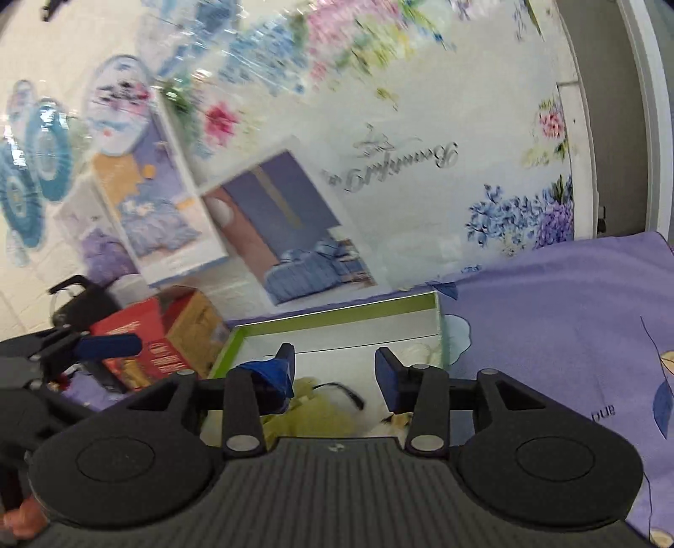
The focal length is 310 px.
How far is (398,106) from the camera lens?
0.992 ft

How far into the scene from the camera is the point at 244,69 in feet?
0.998

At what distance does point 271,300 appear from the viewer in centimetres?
50.3

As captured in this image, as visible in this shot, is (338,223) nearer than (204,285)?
Yes

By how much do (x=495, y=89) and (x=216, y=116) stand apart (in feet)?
1.098

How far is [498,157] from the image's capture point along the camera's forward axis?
12.39 inches

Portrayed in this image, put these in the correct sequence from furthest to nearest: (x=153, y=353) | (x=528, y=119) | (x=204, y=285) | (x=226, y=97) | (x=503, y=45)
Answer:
(x=204, y=285) > (x=153, y=353) > (x=226, y=97) > (x=528, y=119) > (x=503, y=45)

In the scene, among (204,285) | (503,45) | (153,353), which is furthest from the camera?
(204,285)

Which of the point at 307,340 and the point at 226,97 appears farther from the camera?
the point at 307,340

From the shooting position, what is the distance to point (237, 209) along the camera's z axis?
0.397 m

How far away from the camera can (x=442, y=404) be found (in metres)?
0.073

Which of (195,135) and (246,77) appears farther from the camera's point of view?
(195,135)

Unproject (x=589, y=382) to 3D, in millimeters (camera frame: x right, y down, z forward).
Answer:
(244, 105, 218)

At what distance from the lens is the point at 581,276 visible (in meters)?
0.302

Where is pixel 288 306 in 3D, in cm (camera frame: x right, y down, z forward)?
(-7.9, 5.1, 50.1)

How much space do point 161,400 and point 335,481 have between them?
0.055 m

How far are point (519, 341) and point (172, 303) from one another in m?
0.529

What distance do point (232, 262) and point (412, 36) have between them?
0.398 meters

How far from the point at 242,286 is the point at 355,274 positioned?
0.634 ft

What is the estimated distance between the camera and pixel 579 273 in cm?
30.7

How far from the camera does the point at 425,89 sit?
0.940 feet

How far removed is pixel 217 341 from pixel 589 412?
21.35 inches

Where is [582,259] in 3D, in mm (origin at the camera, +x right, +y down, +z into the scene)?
(313, -20, 313)
